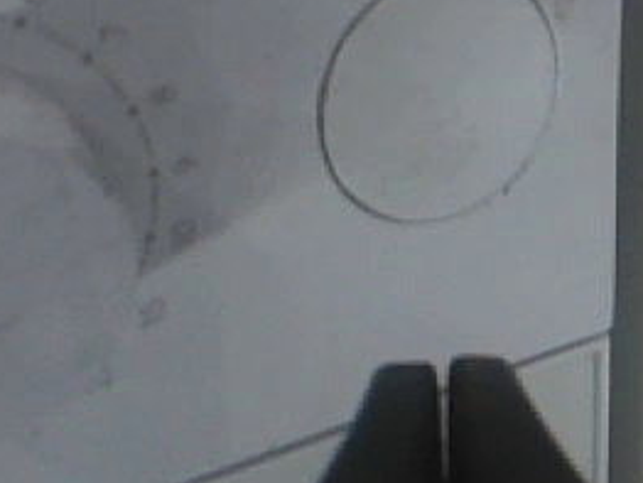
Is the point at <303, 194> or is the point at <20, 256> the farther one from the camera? point at <303, 194>
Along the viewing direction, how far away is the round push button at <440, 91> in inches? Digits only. 6.0
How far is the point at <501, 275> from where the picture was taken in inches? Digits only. 6.7
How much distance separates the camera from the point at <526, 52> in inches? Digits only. 6.1
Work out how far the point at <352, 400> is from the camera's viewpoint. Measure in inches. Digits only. 6.7
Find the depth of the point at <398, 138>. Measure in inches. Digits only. 6.1
